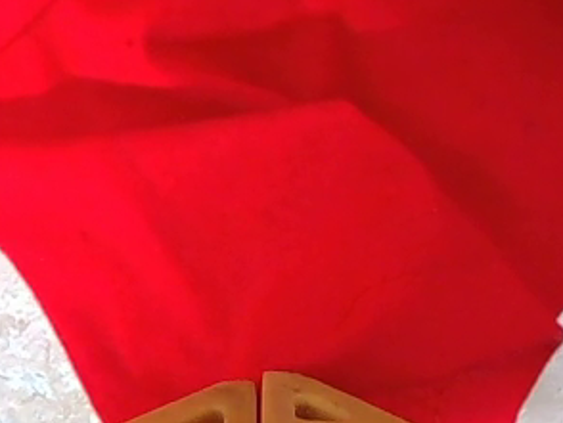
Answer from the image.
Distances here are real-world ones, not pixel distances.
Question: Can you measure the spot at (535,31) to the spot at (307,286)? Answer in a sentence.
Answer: I'd say 6.0 centimetres.

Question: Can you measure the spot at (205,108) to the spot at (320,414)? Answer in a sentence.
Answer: I'd say 7.0 centimetres.

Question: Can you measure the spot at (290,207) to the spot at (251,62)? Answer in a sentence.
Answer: I'd say 2.8 centimetres.

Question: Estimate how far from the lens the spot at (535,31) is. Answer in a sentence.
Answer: That's 12.3 centimetres.

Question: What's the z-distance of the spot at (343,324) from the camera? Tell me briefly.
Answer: Depth: 13.9 centimetres.

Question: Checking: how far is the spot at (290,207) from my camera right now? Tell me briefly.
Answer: About 14.0 centimetres from the camera.

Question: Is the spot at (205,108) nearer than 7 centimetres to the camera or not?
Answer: no

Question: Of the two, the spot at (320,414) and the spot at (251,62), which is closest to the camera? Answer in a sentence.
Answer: It looks like the spot at (320,414) is nearer.

